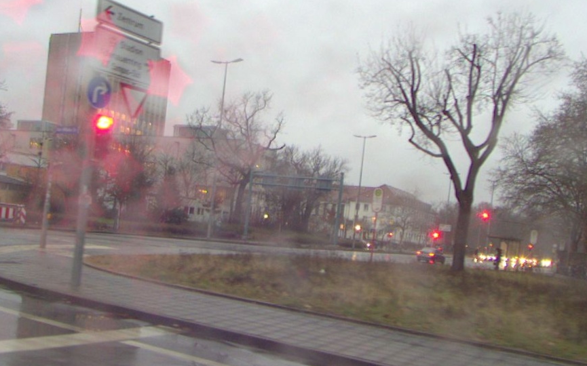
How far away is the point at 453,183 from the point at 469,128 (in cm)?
220

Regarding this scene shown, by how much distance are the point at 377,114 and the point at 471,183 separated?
4.69m

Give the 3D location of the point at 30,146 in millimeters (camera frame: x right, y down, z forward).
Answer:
(-4906, -663, 12156)

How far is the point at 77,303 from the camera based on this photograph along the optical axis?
38.9 ft

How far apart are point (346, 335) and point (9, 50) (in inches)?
302

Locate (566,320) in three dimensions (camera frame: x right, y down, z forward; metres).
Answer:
(5.56, 2.74, 14.16)

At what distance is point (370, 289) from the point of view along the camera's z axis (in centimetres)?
1493

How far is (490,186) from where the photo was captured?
67.0 metres

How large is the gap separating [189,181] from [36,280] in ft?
11.4

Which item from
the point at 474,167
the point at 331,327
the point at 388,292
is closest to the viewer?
the point at 331,327

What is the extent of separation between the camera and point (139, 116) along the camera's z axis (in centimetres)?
1308

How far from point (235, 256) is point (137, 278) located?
22.2 ft

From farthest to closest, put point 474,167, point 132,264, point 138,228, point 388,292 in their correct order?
point 474,167 → point 132,264 → point 388,292 → point 138,228

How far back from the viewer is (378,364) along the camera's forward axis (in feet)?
28.2

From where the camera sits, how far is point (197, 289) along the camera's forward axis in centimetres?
1329

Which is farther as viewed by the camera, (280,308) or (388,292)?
(388,292)

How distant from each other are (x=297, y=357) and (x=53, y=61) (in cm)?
708

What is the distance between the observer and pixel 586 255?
61022mm

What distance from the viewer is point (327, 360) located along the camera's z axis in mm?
8855

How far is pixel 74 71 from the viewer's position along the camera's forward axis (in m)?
12.4

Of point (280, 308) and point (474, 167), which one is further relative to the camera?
point (474, 167)

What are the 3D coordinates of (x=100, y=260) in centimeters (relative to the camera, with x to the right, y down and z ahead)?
(-497, 191, 1667)

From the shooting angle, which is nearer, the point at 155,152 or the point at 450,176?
the point at 155,152
